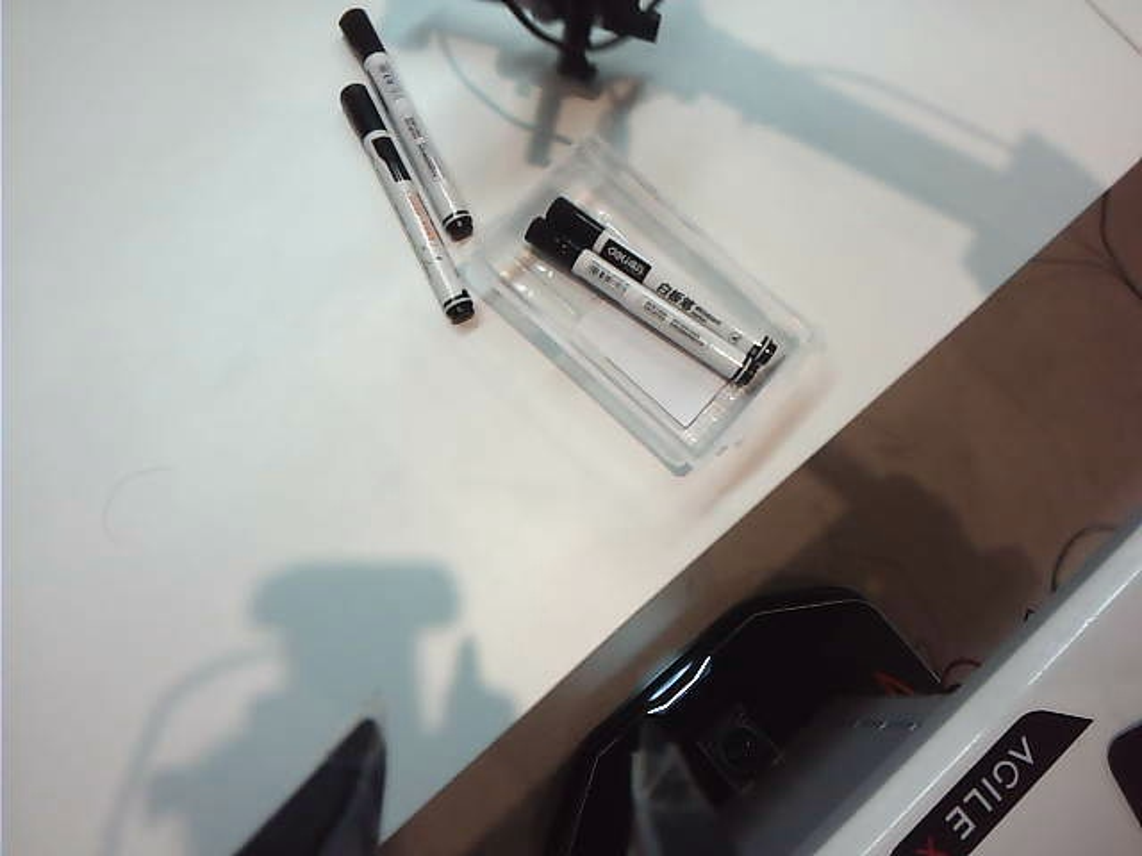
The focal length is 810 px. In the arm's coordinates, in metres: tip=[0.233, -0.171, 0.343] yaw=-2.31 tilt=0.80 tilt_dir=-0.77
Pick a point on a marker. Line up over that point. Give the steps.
Marker: at (359, 106)
Going straight down, the gripper lands at: (536, 692)
Gap right in the picture ≈ -0.109 m
Gap up in the picture ≈ 0.302 m
Picture right, in the arm's axes = (cos(yaw), sin(yaw)) = (cos(-2.31), sin(-2.31)) = (-0.674, -0.739)
Picture up, in the arm's axes = (-sin(yaw), cos(yaw)) = (0.739, -0.674)
Move = gap right * picture right + gap up * picture up = -0.109 * (-0.674, -0.739) + 0.302 * (0.739, -0.674) = (0.297, -0.123) m
Goal = tip + move = (0.233, -0.171) + (0.297, -0.123) = (0.530, -0.294) m
Length of the move = sqrt(0.297^2 + (-0.123)^2) = 0.321 m
Lined up before moving (within 0.02 m)? 0.321 >= 0.02, so no
